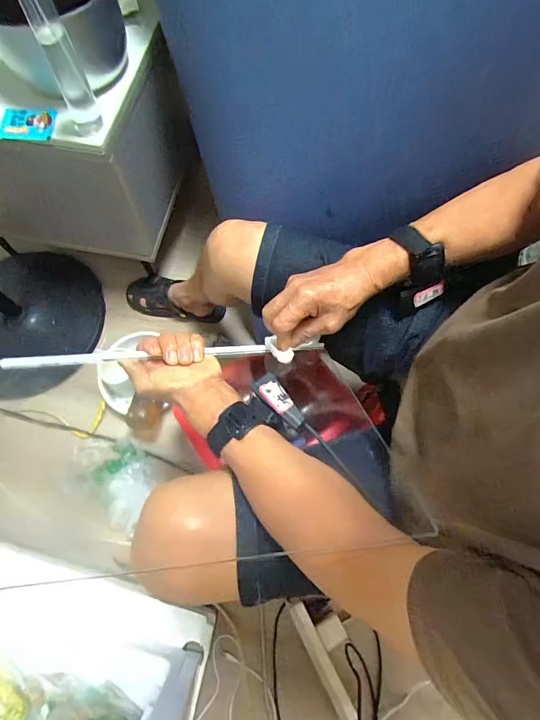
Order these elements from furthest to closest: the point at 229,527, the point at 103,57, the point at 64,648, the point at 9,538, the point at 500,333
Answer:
the point at 9,538 → the point at 64,648 → the point at 103,57 → the point at 229,527 → the point at 500,333

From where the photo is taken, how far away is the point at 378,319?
47.4 centimetres

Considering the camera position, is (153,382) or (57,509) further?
(57,509)

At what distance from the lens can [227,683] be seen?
0.678 m

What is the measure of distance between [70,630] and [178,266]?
2.701 ft

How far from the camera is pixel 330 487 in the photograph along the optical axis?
0.311 meters

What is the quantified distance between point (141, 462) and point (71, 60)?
0.697 m

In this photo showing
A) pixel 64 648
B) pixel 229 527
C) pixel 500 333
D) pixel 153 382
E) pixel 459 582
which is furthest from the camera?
pixel 64 648

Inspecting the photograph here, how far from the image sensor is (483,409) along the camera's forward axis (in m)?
0.282

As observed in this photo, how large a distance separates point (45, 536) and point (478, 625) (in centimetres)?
79.7

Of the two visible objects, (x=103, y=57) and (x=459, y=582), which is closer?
(x=459, y=582)

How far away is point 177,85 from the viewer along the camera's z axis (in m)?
0.544

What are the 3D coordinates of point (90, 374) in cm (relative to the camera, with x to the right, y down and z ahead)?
(-44.8, 3.2, 85.0)

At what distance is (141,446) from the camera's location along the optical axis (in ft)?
2.556

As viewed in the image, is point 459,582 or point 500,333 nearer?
point 459,582

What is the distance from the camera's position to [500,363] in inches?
10.46

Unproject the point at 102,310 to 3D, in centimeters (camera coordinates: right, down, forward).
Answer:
(-46.5, -14.0, 94.0)

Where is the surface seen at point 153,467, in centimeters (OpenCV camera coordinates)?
(-25.7, 23.0, 76.5)

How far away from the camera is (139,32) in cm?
56.9

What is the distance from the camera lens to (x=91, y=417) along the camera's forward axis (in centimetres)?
81.2

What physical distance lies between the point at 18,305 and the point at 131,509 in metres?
0.542

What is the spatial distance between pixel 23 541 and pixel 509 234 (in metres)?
0.941

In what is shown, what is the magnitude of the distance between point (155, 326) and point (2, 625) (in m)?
0.642
